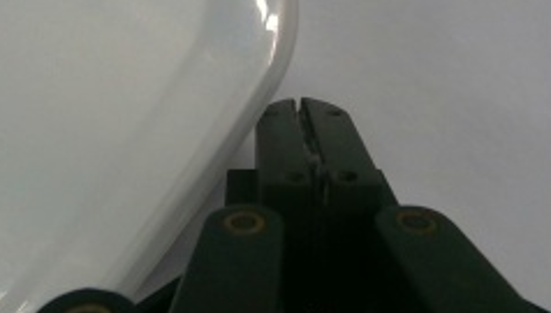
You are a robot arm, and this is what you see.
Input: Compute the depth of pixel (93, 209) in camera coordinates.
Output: Pixel (93, 209) is at a depth of 14.7 centimetres.
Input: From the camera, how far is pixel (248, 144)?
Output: The distance from the camera to pixel (248, 144) is 14.8 centimetres.
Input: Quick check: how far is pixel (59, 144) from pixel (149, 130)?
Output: Pixel (59, 144) and pixel (149, 130) are 2.8 centimetres apart.
